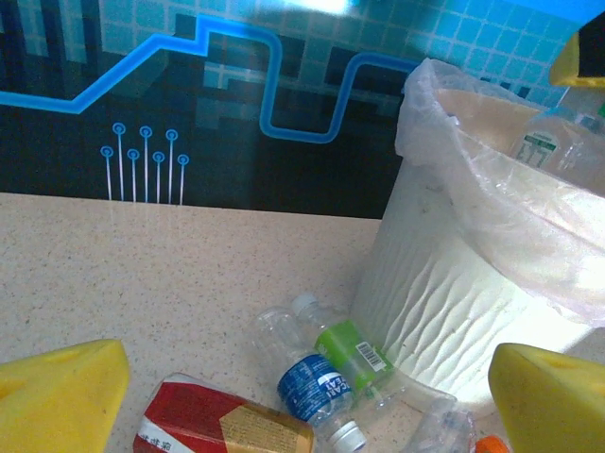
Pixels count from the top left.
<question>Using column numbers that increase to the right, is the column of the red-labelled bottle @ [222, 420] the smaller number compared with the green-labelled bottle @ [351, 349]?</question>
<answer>Yes.</answer>
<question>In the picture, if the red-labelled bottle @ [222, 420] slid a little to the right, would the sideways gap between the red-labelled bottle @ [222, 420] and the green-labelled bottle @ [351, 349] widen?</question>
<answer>No.</answer>
